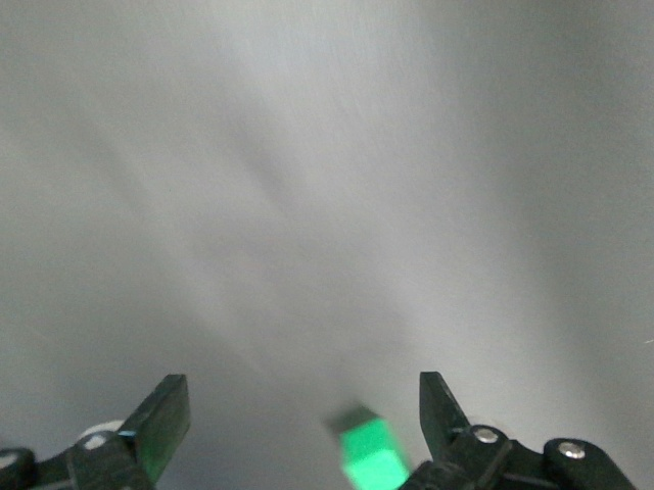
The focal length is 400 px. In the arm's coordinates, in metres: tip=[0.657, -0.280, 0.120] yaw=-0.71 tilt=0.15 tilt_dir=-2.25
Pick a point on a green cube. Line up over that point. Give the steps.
Green cube: at (373, 456)
Going straight down, the gripper lands at: (314, 294)
Error right in the picture ≈ 0.041 m
Error up in the picture ≈ -0.117 m
Picture right, in the arm's axes = (cos(yaw), sin(yaw)) = (cos(-0.71), sin(-0.71)) = (0.758, -0.652)
Picture up, in the arm's axes = (-sin(yaw), cos(yaw)) = (0.652, 0.758)
Move = error right × picture right + error up × picture up = 0.041 × (0.758, -0.652) + (-0.117) × (0.652, 0.758) = (-0.045, -0.115) m
New position = tip + move = (0.657, -0.280) + (-0.045, -0.115) = (0.612, -0.395) m
Distance to move = √((-0.045)² + (-0.115)²) = 0.123 m
Already lined up (within 0.02 m)? 0.123 ≥ 0.02, so no
